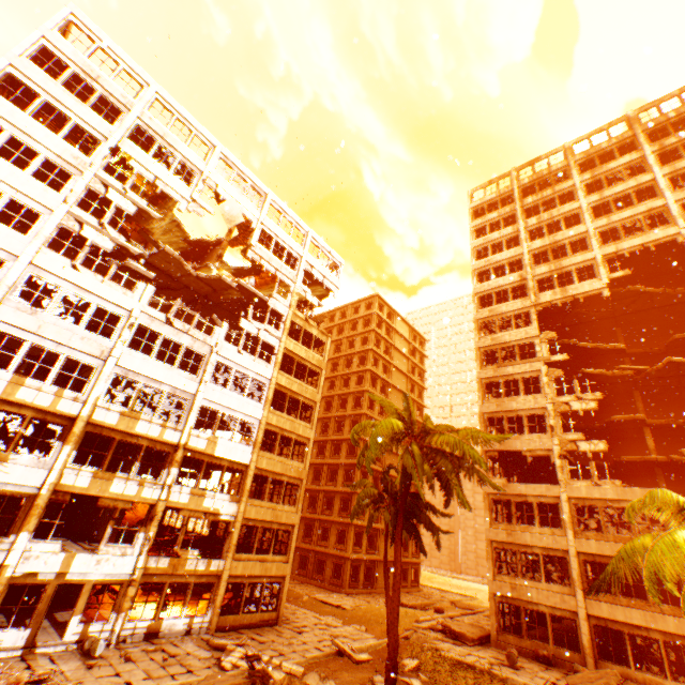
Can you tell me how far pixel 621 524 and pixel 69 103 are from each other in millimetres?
50696

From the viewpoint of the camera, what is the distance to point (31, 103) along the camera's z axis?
61.9ft

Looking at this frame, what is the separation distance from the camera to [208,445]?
2048 centimetres

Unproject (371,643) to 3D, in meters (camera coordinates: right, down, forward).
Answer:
(1.75, 17.91, 20.36)

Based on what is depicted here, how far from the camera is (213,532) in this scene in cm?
2936

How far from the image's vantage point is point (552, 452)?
77.4 ft

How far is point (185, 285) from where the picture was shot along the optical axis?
27141 mm

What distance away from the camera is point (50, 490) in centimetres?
1461

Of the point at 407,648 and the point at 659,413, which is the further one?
the point at 659,413

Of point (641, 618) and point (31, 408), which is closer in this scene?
point (31, 408)

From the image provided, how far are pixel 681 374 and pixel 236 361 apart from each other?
31.8 meters

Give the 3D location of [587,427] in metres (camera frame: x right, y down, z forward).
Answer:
(20.29, 7.06, 28.42)

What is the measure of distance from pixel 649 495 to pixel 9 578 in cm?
2309

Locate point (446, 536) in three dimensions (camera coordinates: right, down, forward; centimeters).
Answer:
(2040, 3797, 6694)

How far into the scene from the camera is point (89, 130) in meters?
19.2

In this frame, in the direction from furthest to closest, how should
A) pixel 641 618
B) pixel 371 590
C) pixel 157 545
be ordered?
pixel 371 590 → pixel 157 545 → pixel 641 618

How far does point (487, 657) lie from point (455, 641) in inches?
107

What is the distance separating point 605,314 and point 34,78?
41556 millimetres

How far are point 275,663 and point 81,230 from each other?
23086 mm

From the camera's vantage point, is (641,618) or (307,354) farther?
(307,354)

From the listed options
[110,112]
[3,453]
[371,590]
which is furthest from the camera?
[371,590]

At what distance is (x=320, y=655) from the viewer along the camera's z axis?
685 inches

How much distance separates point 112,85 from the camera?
20.7 m
